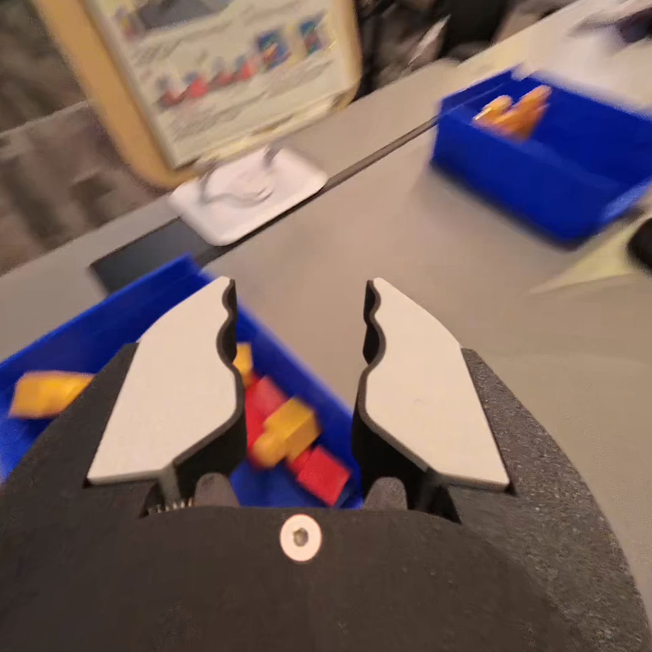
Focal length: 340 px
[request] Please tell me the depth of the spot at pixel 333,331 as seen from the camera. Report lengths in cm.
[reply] 41.8
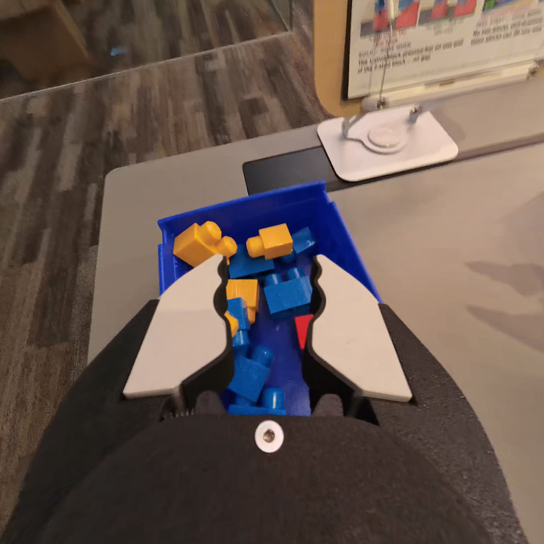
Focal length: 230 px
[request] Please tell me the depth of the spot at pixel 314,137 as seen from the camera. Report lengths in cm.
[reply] 47.0
